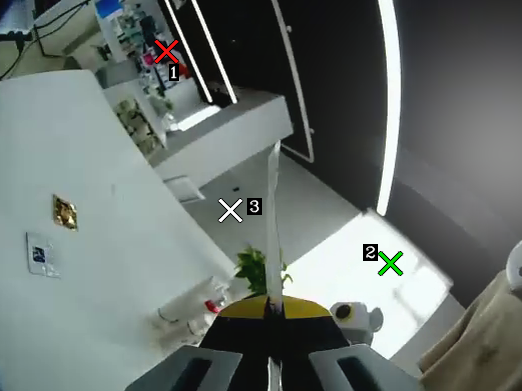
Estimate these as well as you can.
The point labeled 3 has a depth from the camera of 3.36 metres.
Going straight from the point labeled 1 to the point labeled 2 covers 5.73 metres.
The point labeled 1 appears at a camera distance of 3.61 metres.
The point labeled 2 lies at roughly 2.20 metres from the camera.
